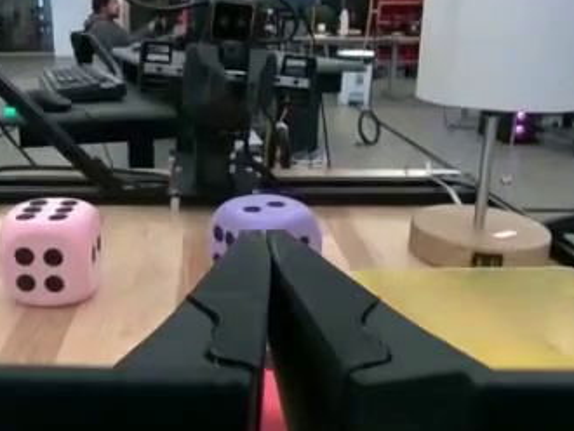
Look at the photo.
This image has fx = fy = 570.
How far am I from the purple die seen at x=254, y=212, measured at the fingertips (mm)? Just the number. Answer: 421
whats the distance gripper tips -> the yellow tray seen at x=533, y=318
Report lengths in mm. Just the number. Answer: 412
